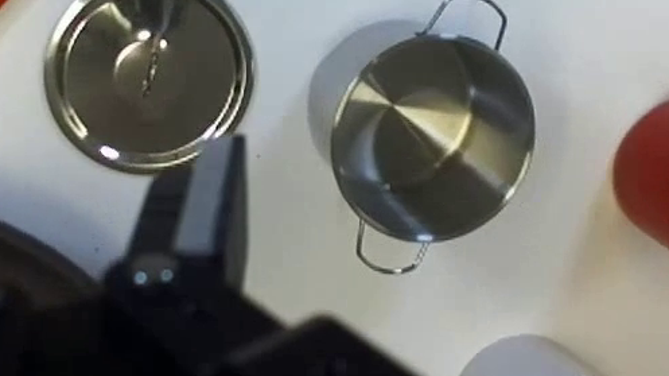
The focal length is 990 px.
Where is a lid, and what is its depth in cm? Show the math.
Pixel: (148, 57)
Edge pixels: (62, 128), (231, 11)
Apparent span = √((231 - 62)² + (128 - 11)²) = 206 px
Real span ≈ 9.8 cm
Distance from the camera = focal length · real span / apparent span = 990 · 9.8 / 206 = 47.1 cm
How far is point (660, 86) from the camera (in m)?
0.53
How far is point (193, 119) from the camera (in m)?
0.48
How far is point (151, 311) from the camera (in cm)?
10.8
